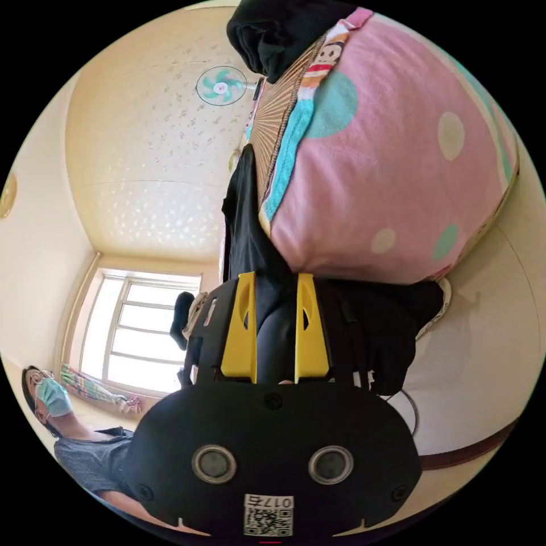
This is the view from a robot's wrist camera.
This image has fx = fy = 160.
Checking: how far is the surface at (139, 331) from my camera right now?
~1.697 m
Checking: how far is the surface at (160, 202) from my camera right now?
~1.482 m
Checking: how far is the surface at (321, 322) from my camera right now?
~0.080 m
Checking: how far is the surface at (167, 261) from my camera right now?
~2.204 m
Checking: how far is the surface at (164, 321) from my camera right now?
~1.908 m
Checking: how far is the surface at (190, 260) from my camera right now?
~2.338 m
